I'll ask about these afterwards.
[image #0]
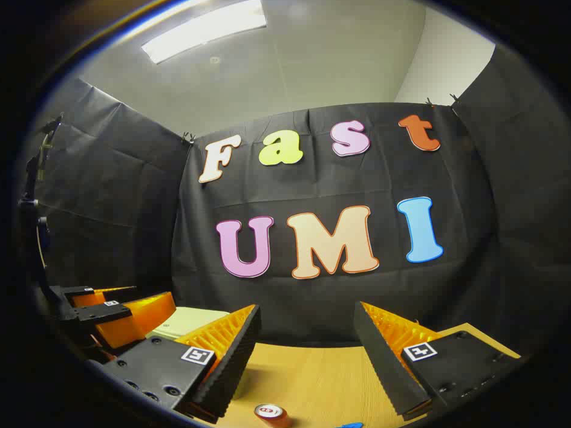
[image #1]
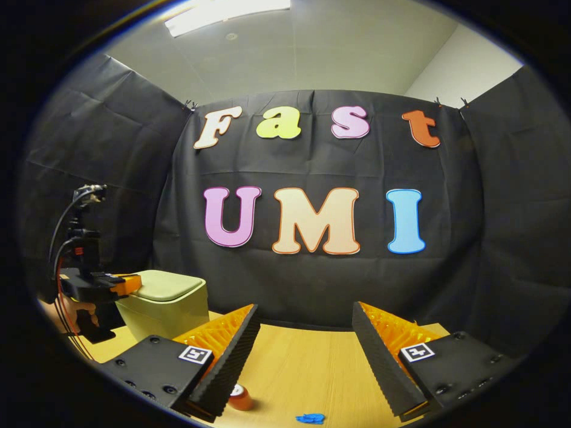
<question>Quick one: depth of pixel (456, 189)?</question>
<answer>26.1 inches</answer>
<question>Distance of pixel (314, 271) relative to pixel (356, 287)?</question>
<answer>7.5 inches</answer>
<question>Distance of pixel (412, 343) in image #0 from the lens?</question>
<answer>2.8 inches</answer>
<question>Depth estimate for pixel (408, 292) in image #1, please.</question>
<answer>25.5 inches</answer>
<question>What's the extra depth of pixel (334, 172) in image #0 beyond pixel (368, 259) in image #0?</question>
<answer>6.9 inches</answer>
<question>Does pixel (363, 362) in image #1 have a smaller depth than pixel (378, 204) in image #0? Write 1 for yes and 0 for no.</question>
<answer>1</answer>
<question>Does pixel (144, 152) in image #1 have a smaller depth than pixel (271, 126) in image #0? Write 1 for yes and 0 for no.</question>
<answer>1</answer>
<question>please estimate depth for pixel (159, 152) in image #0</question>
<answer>38.4 inches</answer>
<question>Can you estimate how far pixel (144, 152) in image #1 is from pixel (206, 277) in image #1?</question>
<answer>32.8 inches</answer>
